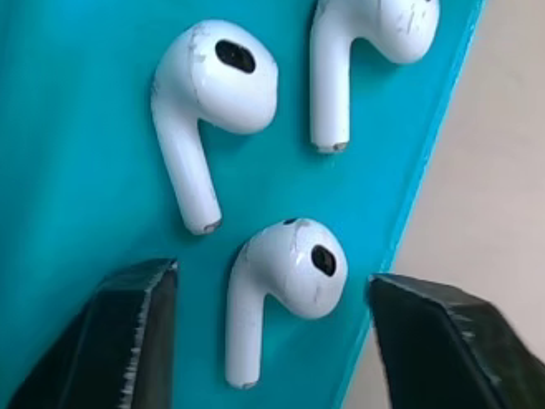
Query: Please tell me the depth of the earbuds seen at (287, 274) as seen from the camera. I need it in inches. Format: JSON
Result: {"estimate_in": 3.9}
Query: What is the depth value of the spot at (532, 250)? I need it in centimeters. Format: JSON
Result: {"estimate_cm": 12.6}
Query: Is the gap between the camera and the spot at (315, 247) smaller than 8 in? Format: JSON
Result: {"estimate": true}
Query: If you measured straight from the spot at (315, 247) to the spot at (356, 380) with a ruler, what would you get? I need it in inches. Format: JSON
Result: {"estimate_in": 1.2}
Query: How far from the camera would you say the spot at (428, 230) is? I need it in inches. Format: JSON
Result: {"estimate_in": 4.6}
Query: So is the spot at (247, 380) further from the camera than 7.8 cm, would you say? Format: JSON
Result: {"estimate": true}
